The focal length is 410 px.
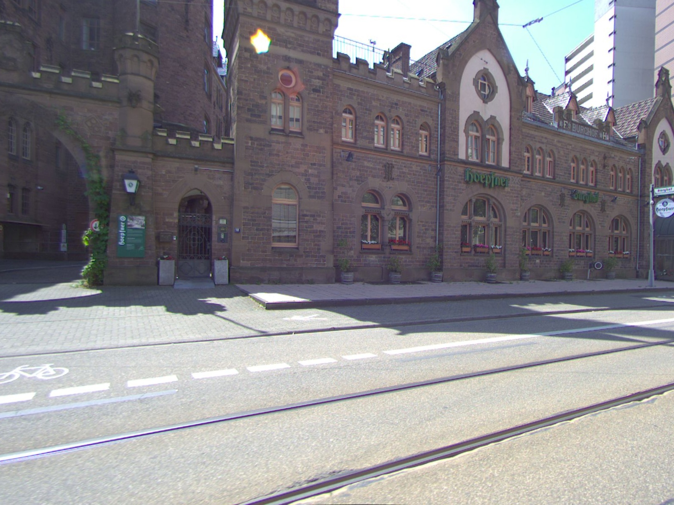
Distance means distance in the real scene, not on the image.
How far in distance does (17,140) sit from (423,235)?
22.1 metres

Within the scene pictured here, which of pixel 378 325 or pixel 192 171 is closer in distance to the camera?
pixel 378 325

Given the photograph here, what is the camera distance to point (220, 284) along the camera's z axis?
13.4 m

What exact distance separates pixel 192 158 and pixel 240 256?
138 inches

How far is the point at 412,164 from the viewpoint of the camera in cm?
1782

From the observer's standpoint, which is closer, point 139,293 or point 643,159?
point 139,293

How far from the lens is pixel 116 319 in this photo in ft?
28.4

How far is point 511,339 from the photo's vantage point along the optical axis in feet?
23.7

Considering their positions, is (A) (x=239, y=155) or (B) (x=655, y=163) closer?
(A) (x=239, y=155)

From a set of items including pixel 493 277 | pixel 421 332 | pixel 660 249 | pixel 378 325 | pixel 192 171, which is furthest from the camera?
pixel 660 249

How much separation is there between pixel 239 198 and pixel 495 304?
9.04 meters

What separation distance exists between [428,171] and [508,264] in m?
6.26

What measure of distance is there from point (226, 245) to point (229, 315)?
5.72 meters

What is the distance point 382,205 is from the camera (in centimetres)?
1712

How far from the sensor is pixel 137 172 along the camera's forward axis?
44.1 feet

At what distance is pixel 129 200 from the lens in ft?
43.4

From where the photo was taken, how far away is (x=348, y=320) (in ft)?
29.6

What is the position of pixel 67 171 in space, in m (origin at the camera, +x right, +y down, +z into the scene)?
(-16.88, -4.93, 27.22)

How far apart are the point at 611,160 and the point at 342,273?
2037cm

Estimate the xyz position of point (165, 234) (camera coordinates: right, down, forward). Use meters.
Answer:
(-5.54, -0.57, 13.85)

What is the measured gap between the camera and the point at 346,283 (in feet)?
48.7

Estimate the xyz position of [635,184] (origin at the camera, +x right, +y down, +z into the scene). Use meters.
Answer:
(19.60, -4.33, 26.11)

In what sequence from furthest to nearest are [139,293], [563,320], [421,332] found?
[139,293] > [563,320] > [421,332]
